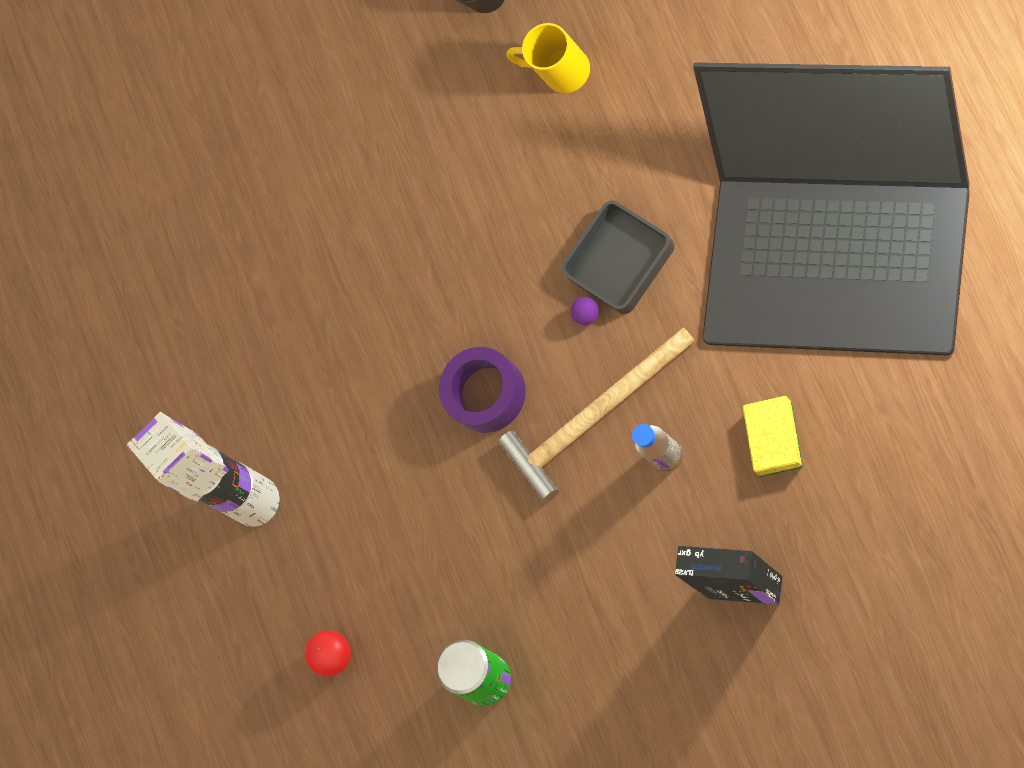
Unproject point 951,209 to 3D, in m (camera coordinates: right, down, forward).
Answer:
(0.598, -0.238, 4.795)

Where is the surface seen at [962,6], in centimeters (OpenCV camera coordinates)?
(62.4, -52.3, 487.5)

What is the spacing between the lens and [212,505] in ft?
15.973

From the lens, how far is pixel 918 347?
4761mm

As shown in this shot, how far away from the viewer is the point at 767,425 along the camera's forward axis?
478.0 centimetres

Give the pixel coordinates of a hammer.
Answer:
(587, 417)

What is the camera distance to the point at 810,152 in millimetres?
4822

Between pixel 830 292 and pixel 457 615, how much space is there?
0.682 metres

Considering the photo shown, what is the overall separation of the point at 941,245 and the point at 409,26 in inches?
34.51

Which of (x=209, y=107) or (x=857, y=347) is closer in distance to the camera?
(x=857, y=347)

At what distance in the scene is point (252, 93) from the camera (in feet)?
17.015

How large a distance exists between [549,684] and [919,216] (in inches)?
32.09

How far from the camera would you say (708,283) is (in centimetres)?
489.1

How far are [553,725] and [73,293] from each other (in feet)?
3.297

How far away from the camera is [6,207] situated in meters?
5.268

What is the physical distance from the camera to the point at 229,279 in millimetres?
5123

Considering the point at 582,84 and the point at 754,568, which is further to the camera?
the point at 582,84

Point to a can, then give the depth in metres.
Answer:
(473, 672), 4.739 metres
